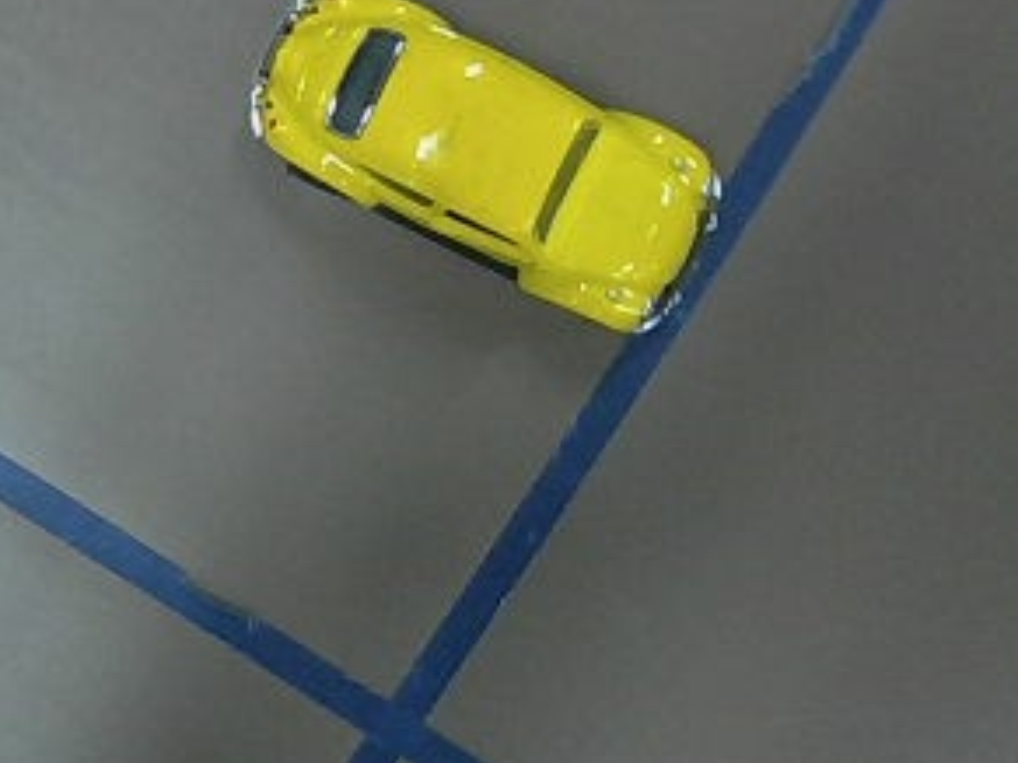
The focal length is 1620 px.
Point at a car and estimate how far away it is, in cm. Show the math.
Location: (585, 197)
Edge pixels: (272, 46), (691, 255)
Size in the image = sqrt((691 - 272)^2 + (255 - 46)^2) = 468 px
True size ≈ 10.9 cm
Depth = focal length * true size / size in the image = 1620 * 10.9 / 468 = 37.7 cm
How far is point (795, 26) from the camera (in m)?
0.395
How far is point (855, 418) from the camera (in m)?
0.401
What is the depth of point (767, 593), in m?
0.403
